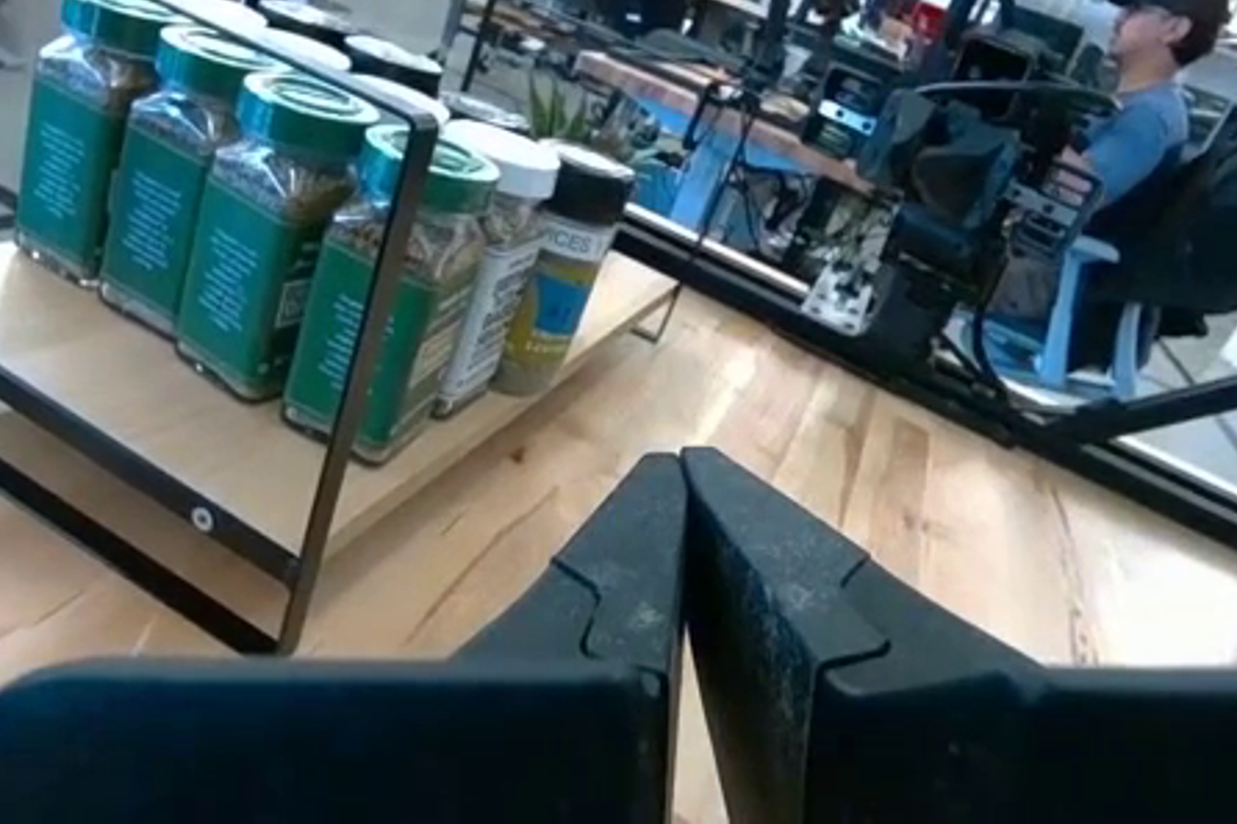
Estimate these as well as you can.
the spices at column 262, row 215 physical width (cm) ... 4.2
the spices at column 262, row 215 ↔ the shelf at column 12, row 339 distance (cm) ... 10.1
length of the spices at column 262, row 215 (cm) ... 11.0
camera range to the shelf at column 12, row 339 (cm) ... 30.5
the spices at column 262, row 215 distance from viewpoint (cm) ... 29.0
